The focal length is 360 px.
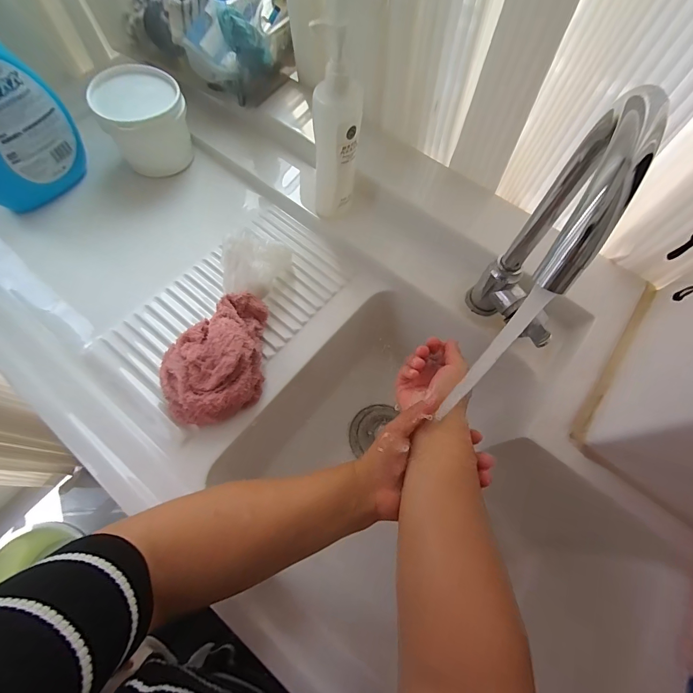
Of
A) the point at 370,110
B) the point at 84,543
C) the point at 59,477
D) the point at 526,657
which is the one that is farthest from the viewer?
the point at 59,477

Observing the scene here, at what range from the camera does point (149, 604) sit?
0.244 metres

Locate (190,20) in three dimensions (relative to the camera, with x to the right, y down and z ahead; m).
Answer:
(-0.230, -0.481, 0.524)

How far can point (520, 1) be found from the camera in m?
0.344

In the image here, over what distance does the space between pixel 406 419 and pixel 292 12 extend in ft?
1.912

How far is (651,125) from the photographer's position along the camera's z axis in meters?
0.190

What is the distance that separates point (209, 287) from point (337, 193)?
22.2cm

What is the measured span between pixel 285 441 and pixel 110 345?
0.272m

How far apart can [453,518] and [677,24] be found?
541 millimetres

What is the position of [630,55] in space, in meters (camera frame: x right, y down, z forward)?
(0.318, -0.326, 0.398)

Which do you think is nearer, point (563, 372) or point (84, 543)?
point (84, 543)

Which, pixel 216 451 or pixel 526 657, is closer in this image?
pixel 526 657

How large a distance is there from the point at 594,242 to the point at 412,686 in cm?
30.7

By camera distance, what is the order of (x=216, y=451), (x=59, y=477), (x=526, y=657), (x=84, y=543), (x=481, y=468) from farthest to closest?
(x=59, y=477) > (x=216, y=451) > (x=481, y=468) > (x=84, y=543) > (x=526, y=657)

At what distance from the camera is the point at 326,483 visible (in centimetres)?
32.2

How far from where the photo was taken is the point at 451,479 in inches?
12.27

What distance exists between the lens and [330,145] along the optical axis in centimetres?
42.9

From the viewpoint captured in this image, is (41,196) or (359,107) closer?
(359,107)

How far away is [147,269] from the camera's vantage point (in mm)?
786

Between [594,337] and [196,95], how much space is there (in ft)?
2.418

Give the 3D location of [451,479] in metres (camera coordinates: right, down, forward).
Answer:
(0.092, 0.116, 0.312)

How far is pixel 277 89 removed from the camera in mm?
587

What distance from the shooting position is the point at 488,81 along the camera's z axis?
1.360 ft
